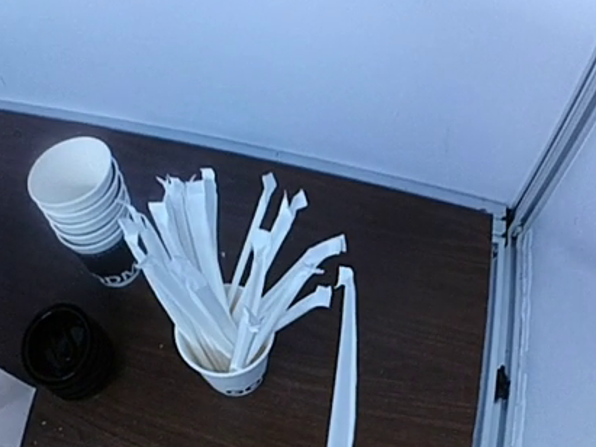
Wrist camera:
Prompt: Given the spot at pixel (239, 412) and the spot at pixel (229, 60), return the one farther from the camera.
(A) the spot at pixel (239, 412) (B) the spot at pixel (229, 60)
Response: B

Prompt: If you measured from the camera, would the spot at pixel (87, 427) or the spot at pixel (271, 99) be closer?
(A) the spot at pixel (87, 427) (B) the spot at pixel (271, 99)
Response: A

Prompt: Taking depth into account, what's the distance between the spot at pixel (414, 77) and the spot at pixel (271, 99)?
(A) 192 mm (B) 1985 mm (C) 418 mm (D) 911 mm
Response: A

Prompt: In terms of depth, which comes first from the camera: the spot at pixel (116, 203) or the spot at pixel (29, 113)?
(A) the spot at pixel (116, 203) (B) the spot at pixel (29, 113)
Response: A

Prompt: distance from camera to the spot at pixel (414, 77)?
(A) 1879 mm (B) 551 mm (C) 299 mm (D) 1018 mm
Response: B

